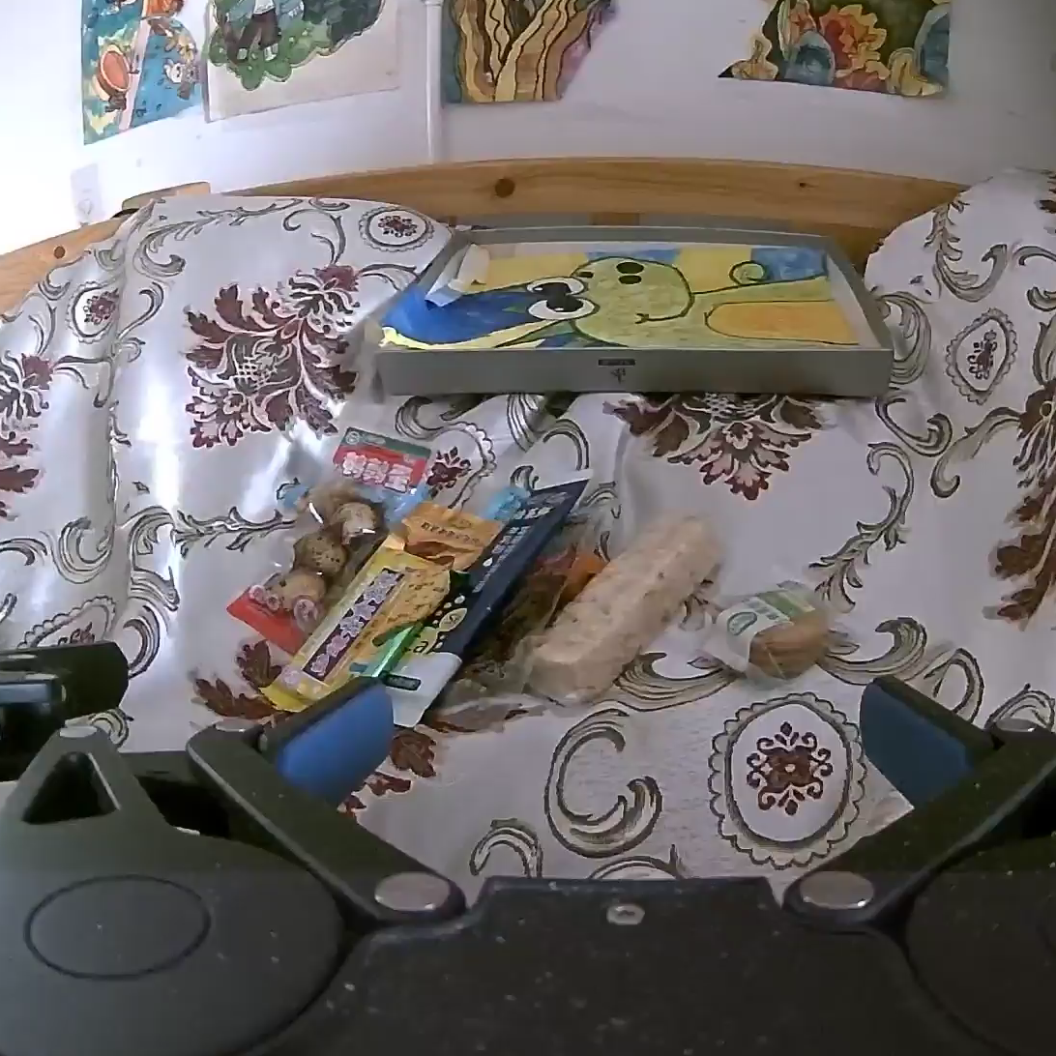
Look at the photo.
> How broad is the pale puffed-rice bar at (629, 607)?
approx. 4.1 cm
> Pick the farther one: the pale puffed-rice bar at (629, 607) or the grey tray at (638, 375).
the grey tray
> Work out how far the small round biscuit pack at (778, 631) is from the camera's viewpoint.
approx. 30.9 cm
